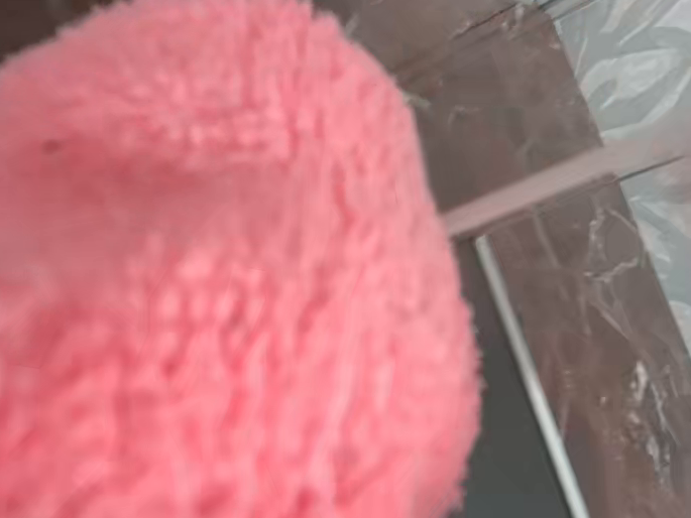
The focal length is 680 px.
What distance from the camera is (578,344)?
48.9 cm

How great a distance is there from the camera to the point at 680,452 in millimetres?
591

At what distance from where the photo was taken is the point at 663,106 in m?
0.756

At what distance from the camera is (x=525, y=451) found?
0.362 m

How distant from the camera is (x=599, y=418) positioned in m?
0.477

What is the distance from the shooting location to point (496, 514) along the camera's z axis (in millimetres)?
327

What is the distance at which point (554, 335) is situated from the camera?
45.8 centimetres
